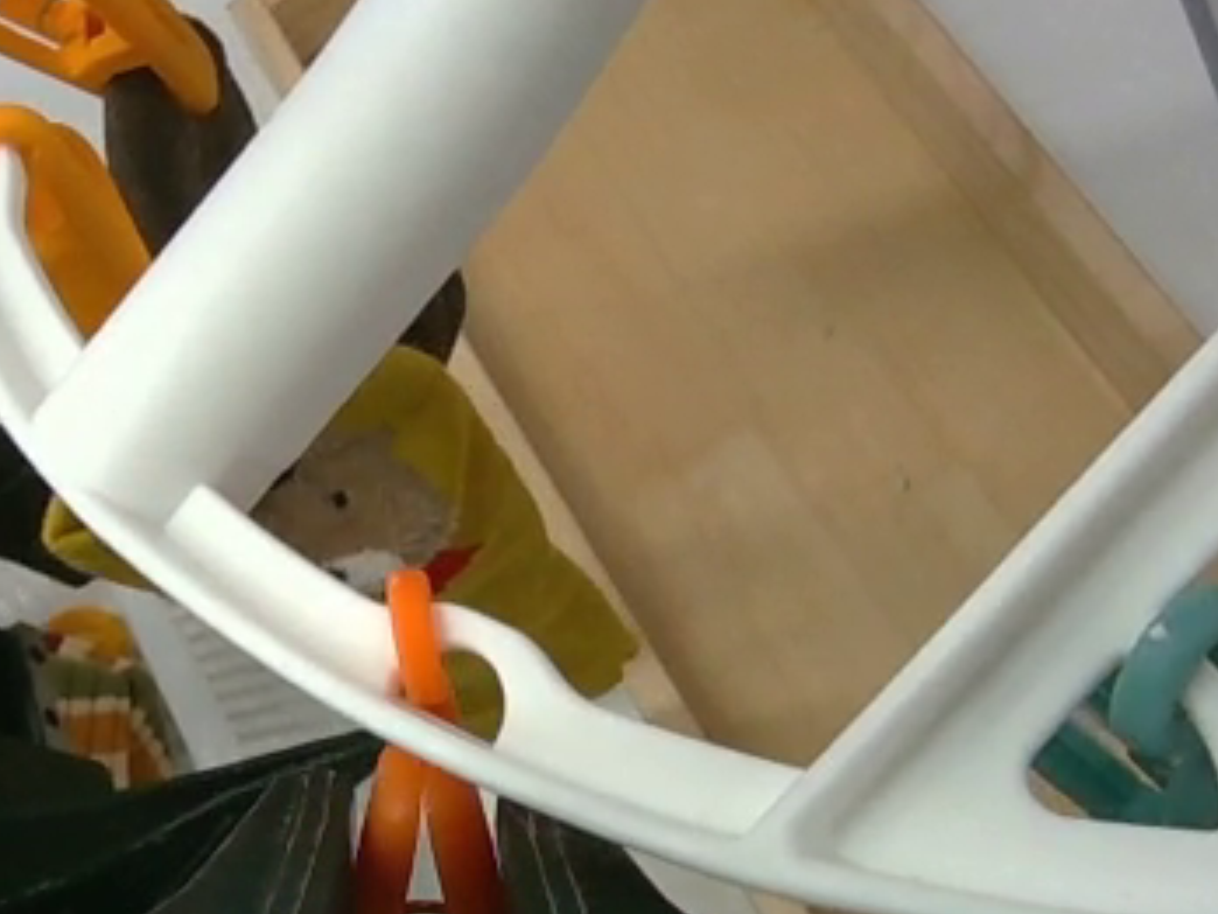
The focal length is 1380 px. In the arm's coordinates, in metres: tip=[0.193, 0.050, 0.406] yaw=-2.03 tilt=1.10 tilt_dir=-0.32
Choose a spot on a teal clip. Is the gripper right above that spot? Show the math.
Teal clip: at (1153, 670)
Spot straight below the gripper: (697, 891)
Error right in the image ≈ 0.065 m
Error up in the image ≈ 0.004 m
Image right, in the arm's axes = (cos(yaw), sin(yaw)) = (cos(-2.03), sin(-2.03)) = (-0.443, -0.896)
Image up, in the arm's axes = (-sin(yaw), cos(yaw)) = (0.896, -0.443)
Move = error right × image right + error up × image up = 0.065 × (-0.443, -0.896) + 0.004 × (0.896, -0.443) = (-0.025, -0.060) m
Target = tip + move = (0.193, 0.050) + (-0.025, -0.060) = (0.168, -0.010) m
Length of the move = √((-0.025)² + (-0.060)²) = 0.065 m
Lined up (within 0.02 m)? 0.065 ≥ 0.02, so no
